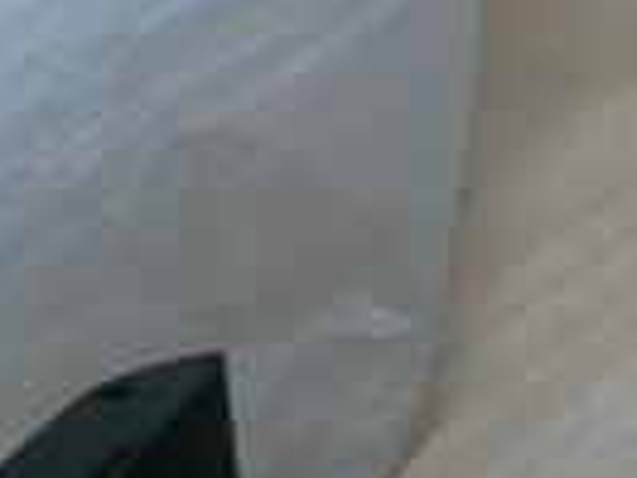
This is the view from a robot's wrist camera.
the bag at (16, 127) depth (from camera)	4.8 inches.
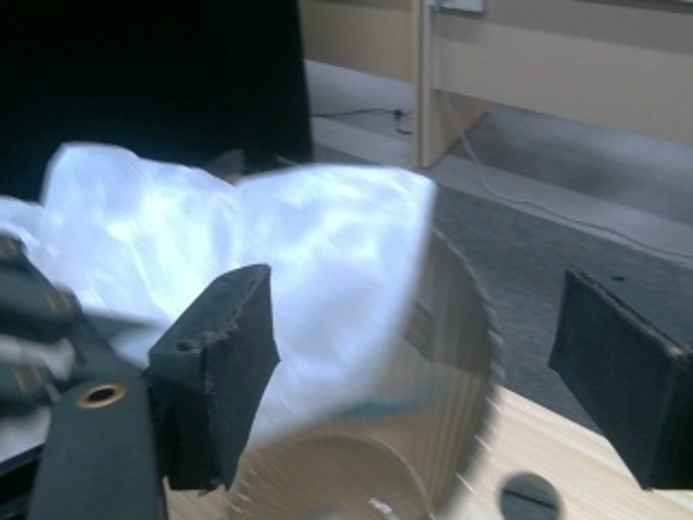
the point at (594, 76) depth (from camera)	49.7 inches.
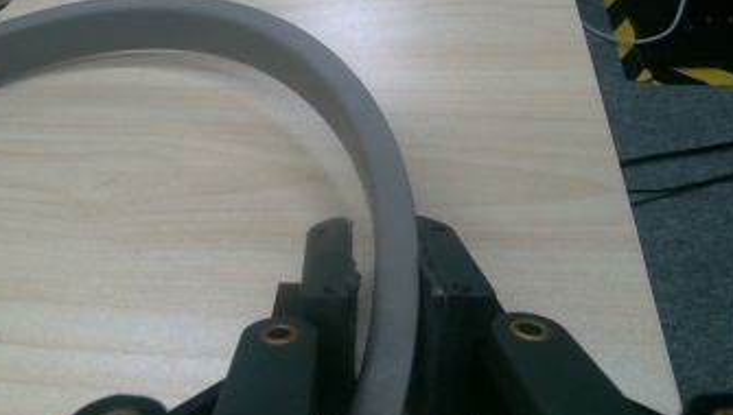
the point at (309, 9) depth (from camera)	7.0 inches.
